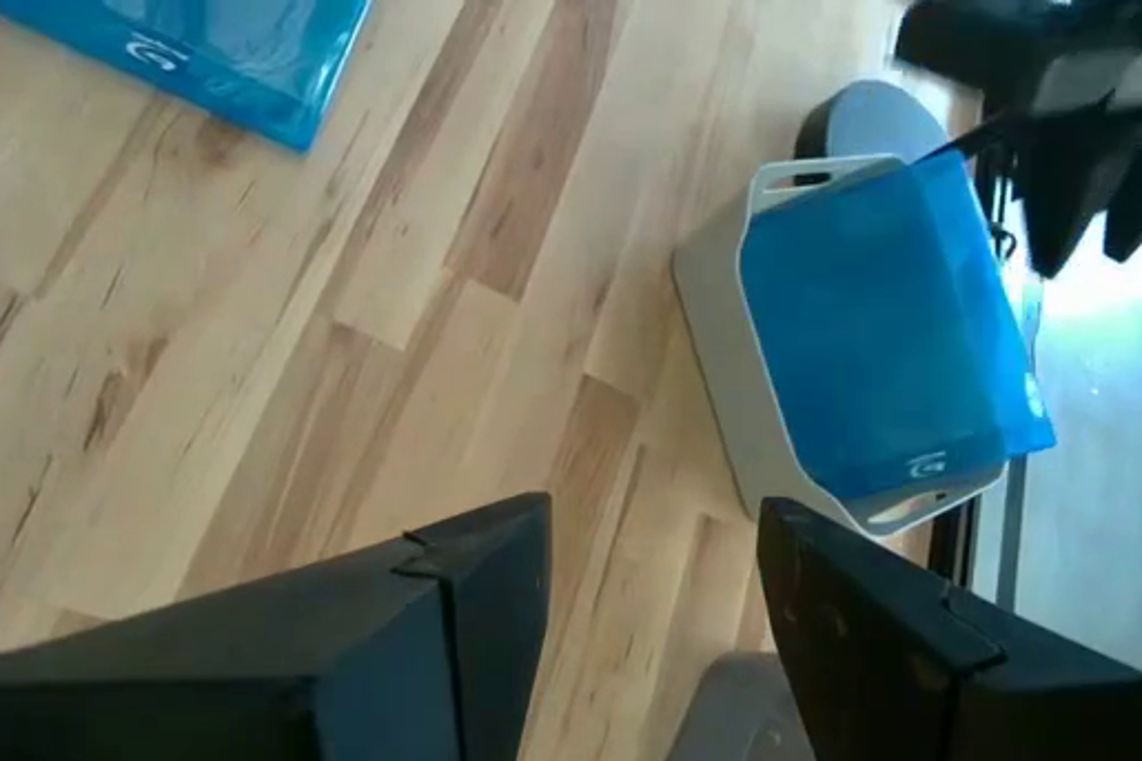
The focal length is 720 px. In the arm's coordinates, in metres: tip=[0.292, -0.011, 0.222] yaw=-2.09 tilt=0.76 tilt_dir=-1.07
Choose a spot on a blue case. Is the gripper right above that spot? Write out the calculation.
Blue case: pixel (245, 56)
Spot straight below the gripper: (375, 571)
Offset right in the image ≈ -0.079 m
Offset up in the image ≈ 0.220 m
Image right, in the arm's axes = (cos(yaw), sin(yaw)) = (cos(-2.09), sin(-2.09)) = (-0.496, -0.868)
Image up, in the arm's axes = (-sin(yaw), cos(yaw)) = (0.868, -0.496)
Move = offset right * image right + offset up * image up = -0.079 * (-0.496, -0.868) + 0.220 * (0.868, -0.496) = (0.230, -0.041) m
Target = tip + move = (0.292, -0.011) + (0.230, -0.041) = (0.522, -0.052) m
Length of the move = sqrt(0.230^2 + (-0.041)^2) = 0.234 m
Lined up (within 0.02 m)? 0.234 >= 0.02, so no
